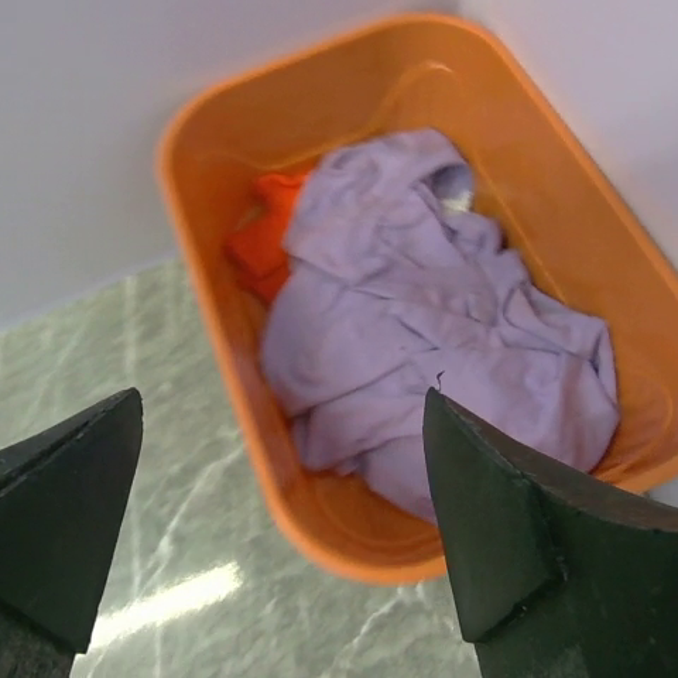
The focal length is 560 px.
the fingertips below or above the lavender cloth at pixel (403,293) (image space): below
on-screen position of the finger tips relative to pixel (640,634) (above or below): above
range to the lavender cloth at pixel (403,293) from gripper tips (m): 0.326
